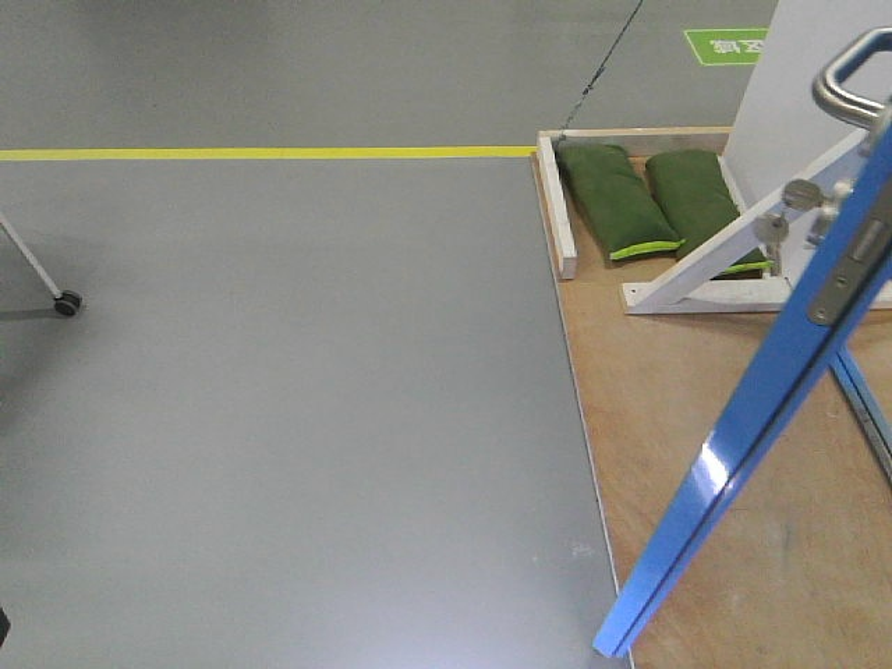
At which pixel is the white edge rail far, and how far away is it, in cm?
(637, 141), 206.9 cm
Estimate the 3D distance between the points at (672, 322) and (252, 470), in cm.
103.1
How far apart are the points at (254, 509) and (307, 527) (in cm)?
11.9
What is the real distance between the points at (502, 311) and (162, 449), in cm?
84.9
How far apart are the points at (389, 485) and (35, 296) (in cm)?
108.4
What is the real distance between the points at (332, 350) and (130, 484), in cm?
51.8
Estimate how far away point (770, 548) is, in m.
1.299
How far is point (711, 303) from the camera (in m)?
1.678
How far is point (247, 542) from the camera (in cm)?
135.0
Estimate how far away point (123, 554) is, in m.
1.330
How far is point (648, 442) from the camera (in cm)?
145.6
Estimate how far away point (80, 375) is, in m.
1.610
